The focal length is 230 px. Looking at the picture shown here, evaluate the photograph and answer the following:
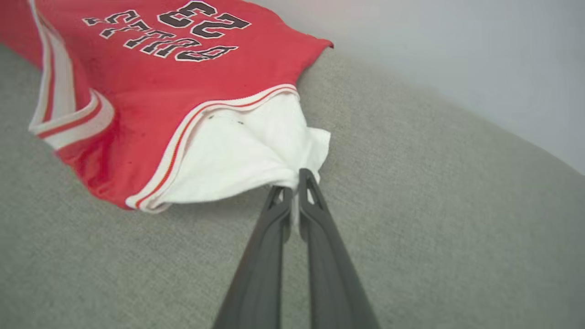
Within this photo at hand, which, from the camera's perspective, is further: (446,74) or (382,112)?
(446,74)

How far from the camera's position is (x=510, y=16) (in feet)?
0.988

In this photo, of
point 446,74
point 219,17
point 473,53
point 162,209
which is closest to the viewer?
point 162,209

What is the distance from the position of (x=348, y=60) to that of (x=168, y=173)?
26.1 centimetres

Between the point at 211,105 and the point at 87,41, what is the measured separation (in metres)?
0.204

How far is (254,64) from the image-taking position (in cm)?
25.1

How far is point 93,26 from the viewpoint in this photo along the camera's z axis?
0.259 metres

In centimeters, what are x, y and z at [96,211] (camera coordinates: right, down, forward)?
(-14.5, 3.6, 16.1)

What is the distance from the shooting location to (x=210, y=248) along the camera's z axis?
0.159 m

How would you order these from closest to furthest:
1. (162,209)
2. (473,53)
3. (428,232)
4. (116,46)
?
(162,209) → (428,232) → (116,46) → (473,53)

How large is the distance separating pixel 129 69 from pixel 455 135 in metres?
0.363

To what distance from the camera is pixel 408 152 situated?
22.5 cm

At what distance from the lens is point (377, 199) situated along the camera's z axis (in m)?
0.193

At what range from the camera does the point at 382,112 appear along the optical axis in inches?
9.87

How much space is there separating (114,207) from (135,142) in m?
0.051

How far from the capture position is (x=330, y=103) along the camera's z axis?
0.799ft

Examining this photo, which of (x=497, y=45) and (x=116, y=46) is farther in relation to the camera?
(x=497, y=45)

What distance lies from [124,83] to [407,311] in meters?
0.311

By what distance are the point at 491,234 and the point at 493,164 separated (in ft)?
0.286

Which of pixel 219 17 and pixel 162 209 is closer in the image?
pixel 162 209

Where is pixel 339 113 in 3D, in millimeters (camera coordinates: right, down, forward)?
(51, -52, 238)

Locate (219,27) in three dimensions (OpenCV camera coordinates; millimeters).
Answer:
(-95, -178, 292)

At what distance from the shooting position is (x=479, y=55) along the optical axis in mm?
355
